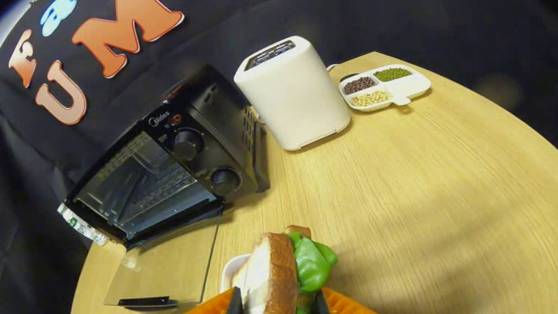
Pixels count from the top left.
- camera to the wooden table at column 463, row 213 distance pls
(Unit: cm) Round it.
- 18 cm.
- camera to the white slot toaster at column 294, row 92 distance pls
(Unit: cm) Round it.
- 30 cm.
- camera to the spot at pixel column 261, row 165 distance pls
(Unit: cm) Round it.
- 38 cm.
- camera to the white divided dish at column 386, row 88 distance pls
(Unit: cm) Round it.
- 37 cm.
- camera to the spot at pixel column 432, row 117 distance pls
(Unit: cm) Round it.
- 29 cm.
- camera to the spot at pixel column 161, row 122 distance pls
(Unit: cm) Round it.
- 25 cm.
